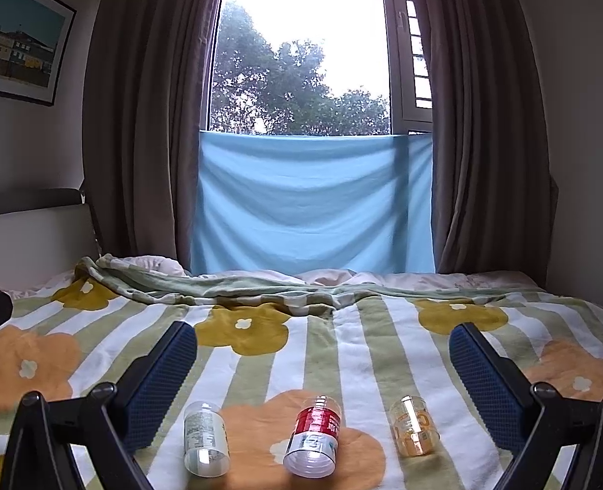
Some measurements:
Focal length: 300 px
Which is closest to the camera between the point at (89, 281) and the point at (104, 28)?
the point at (89, 281)
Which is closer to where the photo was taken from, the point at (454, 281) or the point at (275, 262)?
the point at (454, 281)
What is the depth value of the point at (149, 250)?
roughly 114.7 cm
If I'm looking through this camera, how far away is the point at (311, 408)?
roughly 39.0 cm
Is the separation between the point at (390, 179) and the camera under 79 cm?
nope
